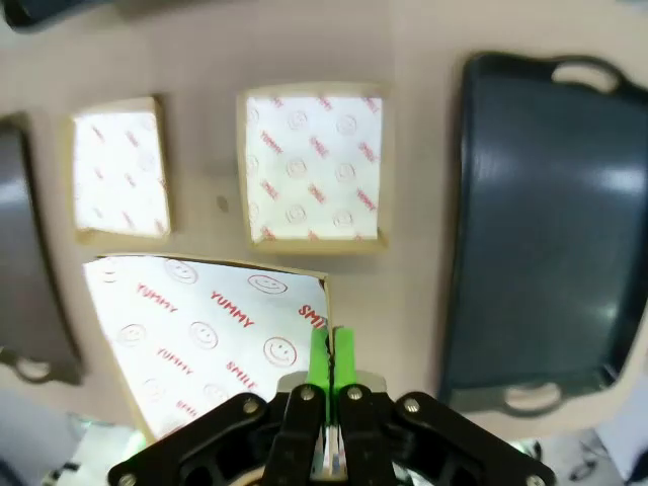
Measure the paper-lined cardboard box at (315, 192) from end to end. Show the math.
True size ≈ 16.1 cm
Endpoints: (315, 83), (315, 252)
Apparent size = 252 - 83 = 169 px
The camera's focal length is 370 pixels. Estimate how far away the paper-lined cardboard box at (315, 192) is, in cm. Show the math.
Distance = focal length * true size / apparent size = 370 * 16.1 / 169 = 35.2 cm
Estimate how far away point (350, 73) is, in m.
0.303
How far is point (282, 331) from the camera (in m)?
0.154
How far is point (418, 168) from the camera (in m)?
0.330
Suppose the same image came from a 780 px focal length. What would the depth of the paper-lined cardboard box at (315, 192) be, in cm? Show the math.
Distance = focal length * true size / apparent size = 780 * 16.1 / 169 = 74.3 cm
